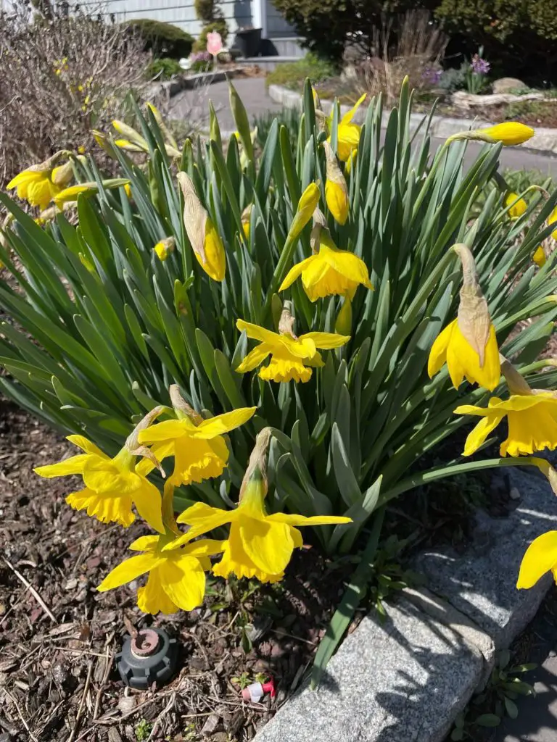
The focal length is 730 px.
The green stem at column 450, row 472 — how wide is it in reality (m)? 0.008 m
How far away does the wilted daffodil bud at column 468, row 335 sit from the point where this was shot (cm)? 45.4 cm
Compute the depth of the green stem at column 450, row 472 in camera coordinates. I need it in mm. 613 mm
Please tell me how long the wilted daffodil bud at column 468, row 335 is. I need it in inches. 3.2 in
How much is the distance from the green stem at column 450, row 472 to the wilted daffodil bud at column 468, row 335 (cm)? 19.4 cm
